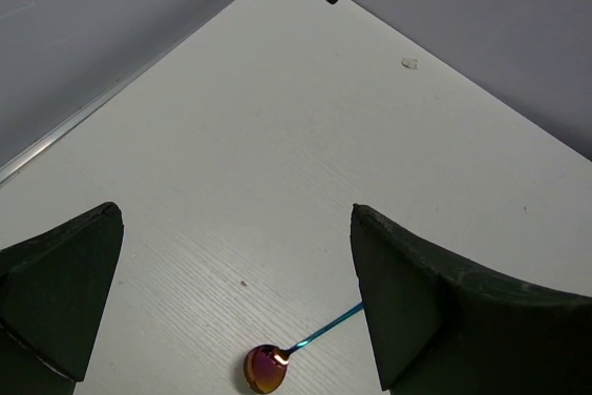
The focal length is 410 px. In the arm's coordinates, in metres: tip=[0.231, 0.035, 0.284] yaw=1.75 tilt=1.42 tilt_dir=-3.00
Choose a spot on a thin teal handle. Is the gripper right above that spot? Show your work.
Thin teal handle: at (300, 346)
Spot straight below the gripper: (166, 330)
Offset right in the image: about 0.130 m
Offset up in the image: about -0.009 m
Image right, in the arm's axes = (cos(yaw), sin(yaw)) = (cos(1.75), sin(1.75)) = (-0.178, 0.984)
Image up, in the arm's axes = (-sin(yaw), cos(yaw)) = (-0.984, -0.178)
Move = offset right * image right + offset up * image up = 0.130 * (-0.178, 0.984) + (-0.009) * (-0.984, -0.178) = (-0.014, 0.130) m
New position = tip + move = (0.231, 0.035) + (-0.014, 0.130) = (0.217, 0.165) m
Length of the move = sqrt((-0.014)^2 + 0.130^2) = 0.131 m
Lined up (within 0.02 m)? 0.131 >= 0.02, so no
